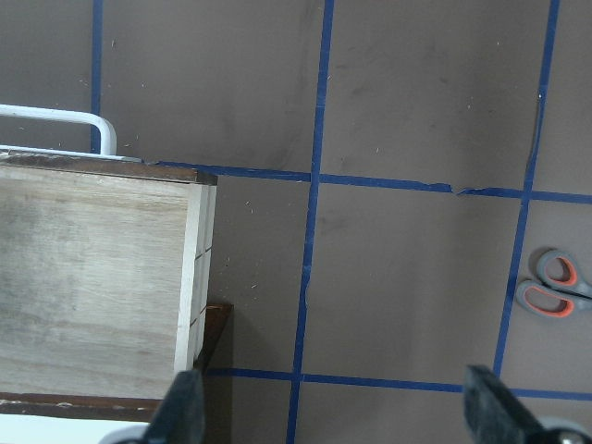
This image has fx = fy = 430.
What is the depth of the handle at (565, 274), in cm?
50.0
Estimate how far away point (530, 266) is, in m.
0.494
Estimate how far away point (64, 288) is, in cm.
36.9
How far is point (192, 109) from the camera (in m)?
0.466
